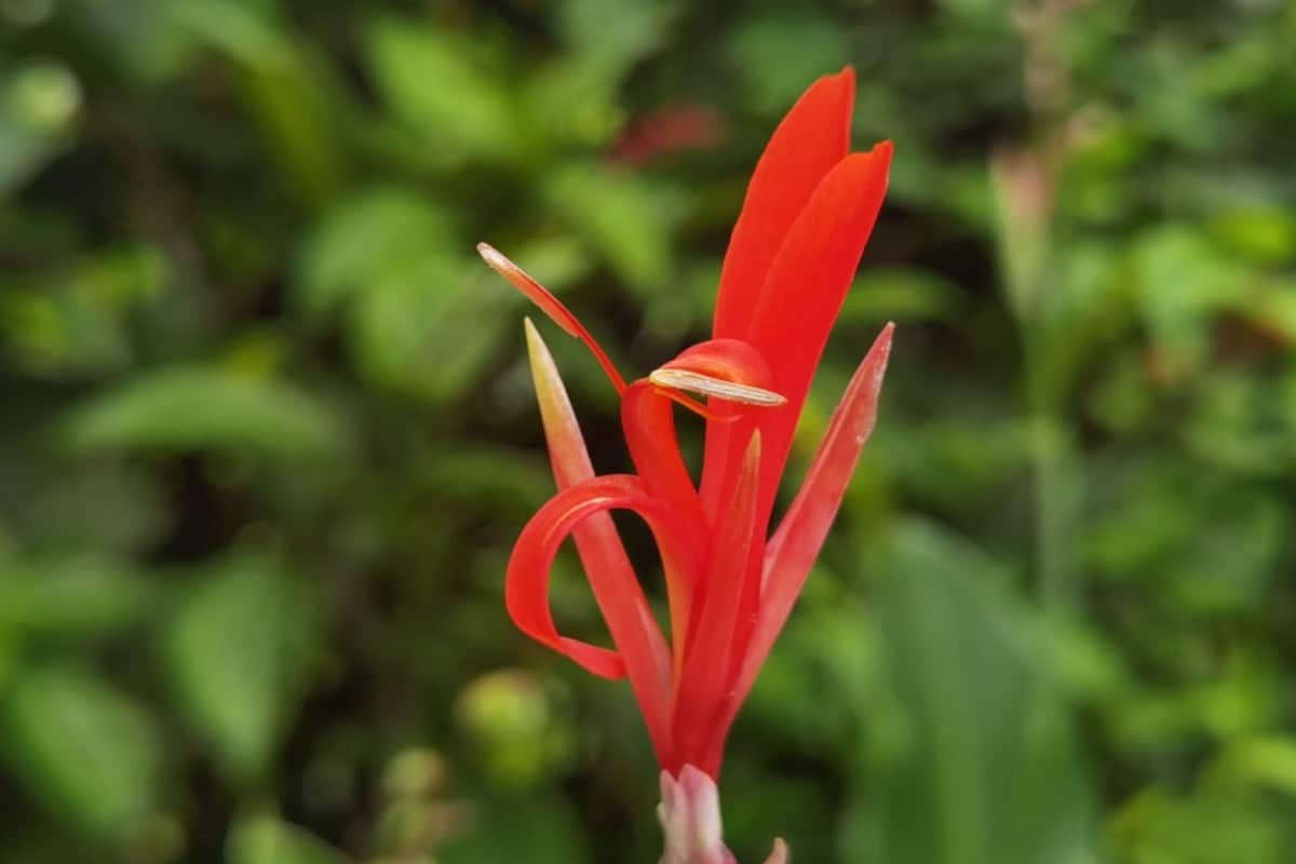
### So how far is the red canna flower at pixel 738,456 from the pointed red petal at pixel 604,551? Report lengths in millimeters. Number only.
15

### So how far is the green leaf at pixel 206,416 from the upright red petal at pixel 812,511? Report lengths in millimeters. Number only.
254

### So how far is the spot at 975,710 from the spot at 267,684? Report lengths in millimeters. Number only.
143

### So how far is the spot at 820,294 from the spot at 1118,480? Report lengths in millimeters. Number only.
362

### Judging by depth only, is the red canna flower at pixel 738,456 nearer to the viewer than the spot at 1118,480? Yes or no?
Yes

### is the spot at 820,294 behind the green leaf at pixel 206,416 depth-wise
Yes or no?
No

